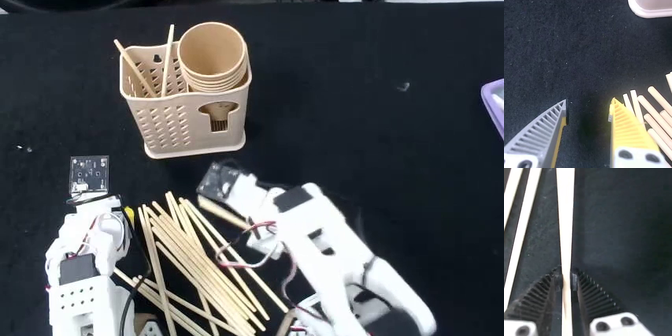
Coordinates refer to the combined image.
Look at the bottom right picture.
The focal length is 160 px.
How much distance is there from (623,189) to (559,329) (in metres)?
0.14

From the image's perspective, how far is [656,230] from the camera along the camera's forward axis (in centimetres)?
13.1

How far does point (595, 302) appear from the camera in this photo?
0.301 ft

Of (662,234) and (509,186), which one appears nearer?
(509,186)

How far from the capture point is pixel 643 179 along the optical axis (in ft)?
0.38

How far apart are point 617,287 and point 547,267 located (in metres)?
0.07

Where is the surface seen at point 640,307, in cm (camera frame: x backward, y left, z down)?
(-16.2, -5.2, 5.5)

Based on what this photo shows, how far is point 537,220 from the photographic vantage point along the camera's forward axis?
117 mm

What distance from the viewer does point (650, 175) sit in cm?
11.4

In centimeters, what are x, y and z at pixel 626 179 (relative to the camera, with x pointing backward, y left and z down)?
(-11.3, -2.7, -5.1)

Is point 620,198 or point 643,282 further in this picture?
point 643,282

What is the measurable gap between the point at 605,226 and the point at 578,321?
0.319ft

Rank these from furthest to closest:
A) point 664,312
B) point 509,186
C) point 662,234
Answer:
point 664,312 → point 662,234 → point 509,186

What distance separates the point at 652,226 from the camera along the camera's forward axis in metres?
0.13

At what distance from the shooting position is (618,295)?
153 mm

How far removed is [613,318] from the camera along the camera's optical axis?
7.6cm

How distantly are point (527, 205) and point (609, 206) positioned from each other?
6.0cm
